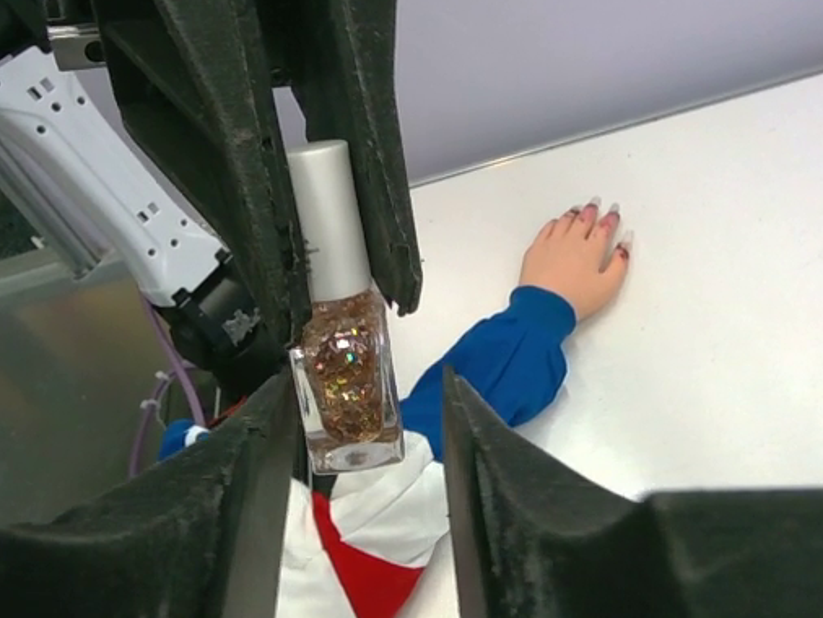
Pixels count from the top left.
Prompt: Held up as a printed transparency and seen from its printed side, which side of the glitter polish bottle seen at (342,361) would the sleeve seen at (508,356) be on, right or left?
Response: right

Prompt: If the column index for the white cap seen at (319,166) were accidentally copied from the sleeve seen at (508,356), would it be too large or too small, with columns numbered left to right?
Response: too large

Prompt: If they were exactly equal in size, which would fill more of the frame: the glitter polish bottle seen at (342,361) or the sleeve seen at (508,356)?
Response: the glitter polish bottle

